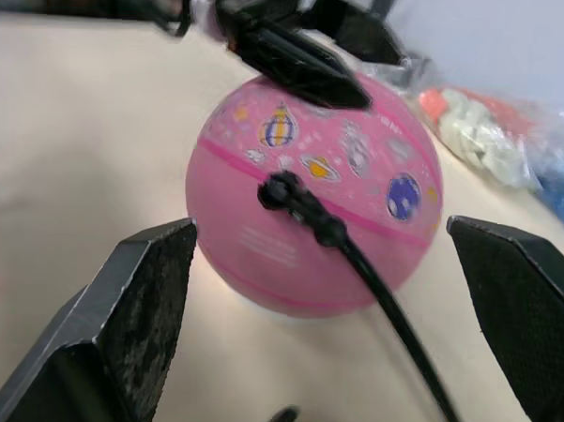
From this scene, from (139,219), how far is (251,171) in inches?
6.46

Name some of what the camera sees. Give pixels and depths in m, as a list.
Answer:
- small black fitting [292,198]: 0.181 m

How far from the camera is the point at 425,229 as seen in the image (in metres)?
0.234

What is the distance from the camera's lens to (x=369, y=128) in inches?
8.26

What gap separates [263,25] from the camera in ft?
0.666

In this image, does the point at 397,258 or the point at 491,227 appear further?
the point at 397,258

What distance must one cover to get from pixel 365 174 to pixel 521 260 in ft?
0.445

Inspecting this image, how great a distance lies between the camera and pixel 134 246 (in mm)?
72

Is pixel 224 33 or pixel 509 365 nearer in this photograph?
pixel 509 365

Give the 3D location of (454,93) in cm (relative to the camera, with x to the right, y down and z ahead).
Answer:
(27.9, -19.1, 58.6)

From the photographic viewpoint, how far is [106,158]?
0.374 meters

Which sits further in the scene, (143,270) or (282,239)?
(282,239)

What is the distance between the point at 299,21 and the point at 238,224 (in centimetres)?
14.9

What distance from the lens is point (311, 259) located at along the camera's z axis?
205 millimetres

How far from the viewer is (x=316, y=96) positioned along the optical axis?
20.7 centimetres

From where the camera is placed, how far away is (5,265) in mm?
264

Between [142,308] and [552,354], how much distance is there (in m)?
0.073

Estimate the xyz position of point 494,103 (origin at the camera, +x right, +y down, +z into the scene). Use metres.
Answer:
(0.347, -0.176, 0.590)
